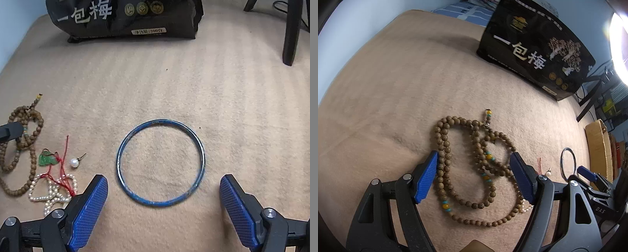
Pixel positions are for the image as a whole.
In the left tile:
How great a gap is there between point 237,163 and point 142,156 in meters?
0.075

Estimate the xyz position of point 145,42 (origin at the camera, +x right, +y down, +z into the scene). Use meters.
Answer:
(-0.013, -0.109, 0.218)

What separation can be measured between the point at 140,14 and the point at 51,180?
0.693 ft

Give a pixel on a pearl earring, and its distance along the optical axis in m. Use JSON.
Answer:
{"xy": [75, 162], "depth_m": 0.152}

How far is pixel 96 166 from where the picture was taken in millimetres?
150

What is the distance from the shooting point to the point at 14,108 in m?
0.232

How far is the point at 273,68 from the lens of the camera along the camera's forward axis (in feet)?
0.513

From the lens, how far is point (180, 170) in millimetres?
132

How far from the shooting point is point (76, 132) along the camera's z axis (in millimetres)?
173

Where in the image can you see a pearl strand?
[53,192]

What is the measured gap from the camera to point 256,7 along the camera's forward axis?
22.1 centimetres

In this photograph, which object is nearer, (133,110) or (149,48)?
(133,110)

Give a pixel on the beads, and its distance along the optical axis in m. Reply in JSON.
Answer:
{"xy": [18, 145], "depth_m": 0.184}

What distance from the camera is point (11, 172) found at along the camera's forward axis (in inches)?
6.79

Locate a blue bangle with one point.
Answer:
(160,163)

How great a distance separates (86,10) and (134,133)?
0.657 feet

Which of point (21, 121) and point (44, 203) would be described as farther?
point (21, 121)

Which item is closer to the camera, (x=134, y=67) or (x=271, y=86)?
(x=271, y=86)

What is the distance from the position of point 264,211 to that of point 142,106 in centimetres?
13.3

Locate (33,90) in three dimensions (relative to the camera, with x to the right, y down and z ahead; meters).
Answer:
(-0.196, -0.057, 0.237)

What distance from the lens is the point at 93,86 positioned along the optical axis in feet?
0.656
